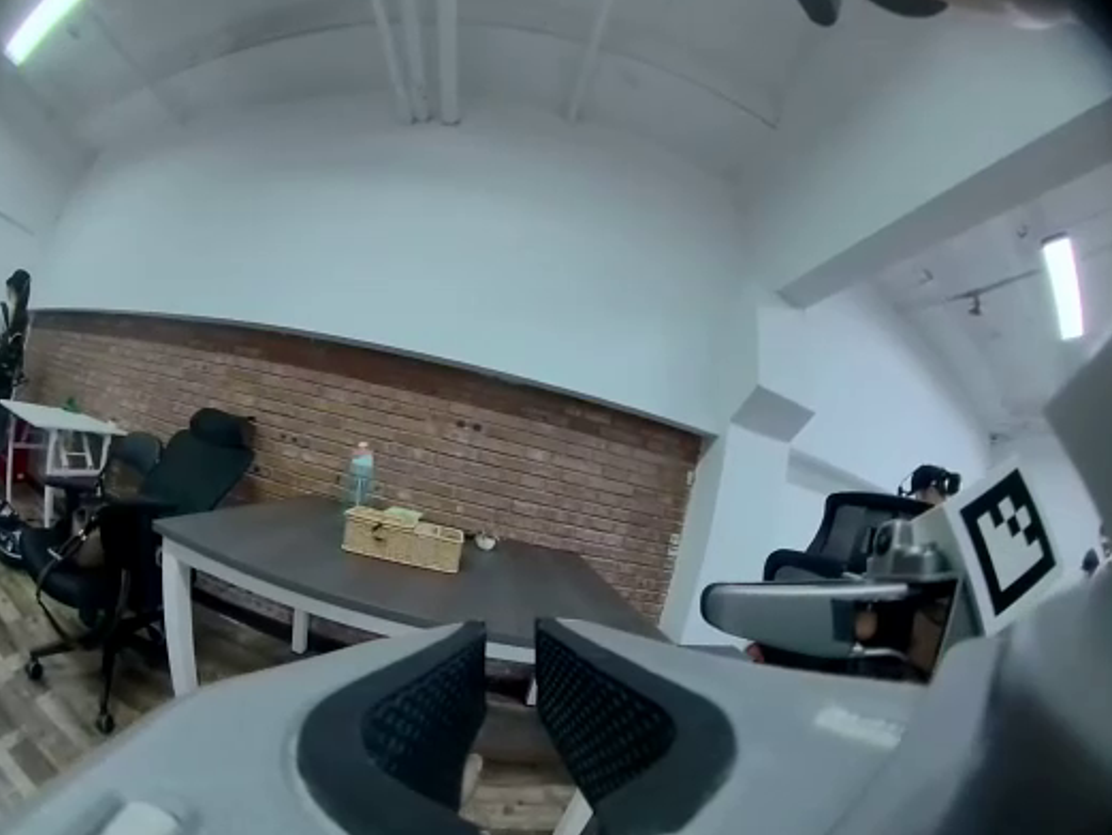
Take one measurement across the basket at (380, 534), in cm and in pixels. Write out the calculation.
Actual span ~ 31.2 cm
Opposite edges: (346, 524), (463, 549)
Apparent span = sqrt((463 - 346)**2 + (549 - 524)**2) = 120 px
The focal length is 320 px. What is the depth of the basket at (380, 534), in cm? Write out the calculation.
Depth = focal length * actual span / apparent span = 320 * 31.2 / 120 = 83.2 cm
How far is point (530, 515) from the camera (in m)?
1.412
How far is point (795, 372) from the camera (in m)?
1.213
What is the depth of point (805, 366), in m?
1.226
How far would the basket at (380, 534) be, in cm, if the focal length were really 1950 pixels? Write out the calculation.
Depth = focal length * actual span / apparent span = 1950 * 31.2 / 120 = 507.0 cm
